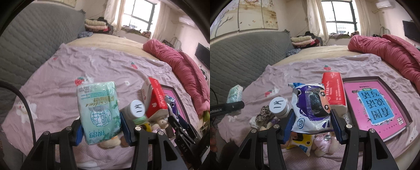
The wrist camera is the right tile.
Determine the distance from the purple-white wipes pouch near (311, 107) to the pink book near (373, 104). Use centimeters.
Approximately 25.3 cm.

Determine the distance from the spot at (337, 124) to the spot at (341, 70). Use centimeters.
Approximately 45.8 cm.

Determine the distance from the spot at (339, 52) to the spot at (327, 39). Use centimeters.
Approximately 174.1 cm.

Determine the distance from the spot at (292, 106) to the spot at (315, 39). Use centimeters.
Approximately 262.0 cm.

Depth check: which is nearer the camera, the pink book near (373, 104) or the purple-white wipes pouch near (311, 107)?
The purple-white wipes pouch.

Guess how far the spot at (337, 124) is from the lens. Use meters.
Approximately 0.080 m.

